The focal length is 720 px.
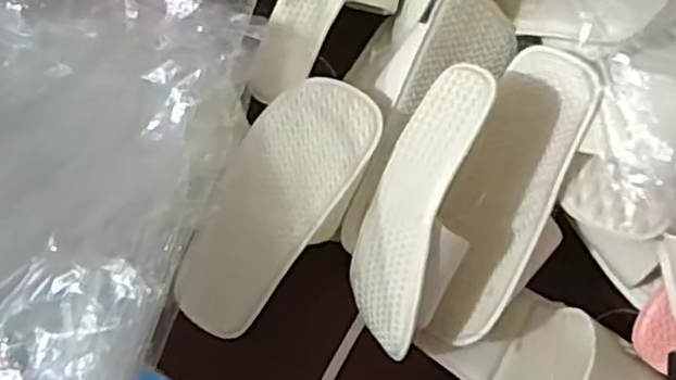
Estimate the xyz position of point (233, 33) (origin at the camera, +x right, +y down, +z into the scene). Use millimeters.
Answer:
(-80, -120, 546)

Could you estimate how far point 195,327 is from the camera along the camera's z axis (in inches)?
23.18

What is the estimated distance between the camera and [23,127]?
520 mm

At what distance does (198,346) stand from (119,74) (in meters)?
0.228

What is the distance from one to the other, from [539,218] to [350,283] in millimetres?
165

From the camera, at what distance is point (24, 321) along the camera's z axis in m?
0.446

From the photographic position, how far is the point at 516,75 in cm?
55.9

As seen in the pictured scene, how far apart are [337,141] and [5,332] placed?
0.875 ft

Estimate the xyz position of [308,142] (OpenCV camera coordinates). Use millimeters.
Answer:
(-24, -37, 564)

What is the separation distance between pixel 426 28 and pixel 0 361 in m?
0.385

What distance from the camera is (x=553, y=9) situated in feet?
1.911

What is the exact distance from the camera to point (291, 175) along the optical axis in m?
0.564

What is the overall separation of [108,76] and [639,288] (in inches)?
17.70

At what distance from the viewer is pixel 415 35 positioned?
577 mm

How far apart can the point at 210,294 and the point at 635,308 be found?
1.116ft

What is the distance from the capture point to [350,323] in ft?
2.002

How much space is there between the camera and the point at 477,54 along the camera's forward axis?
59.2cm

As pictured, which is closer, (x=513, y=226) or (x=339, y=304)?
(x=513, y=226)

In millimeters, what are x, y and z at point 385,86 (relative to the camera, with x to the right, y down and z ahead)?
(38, -84, 580)

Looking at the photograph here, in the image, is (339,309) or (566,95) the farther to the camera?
(339,309)

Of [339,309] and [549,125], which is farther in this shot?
[339,309]
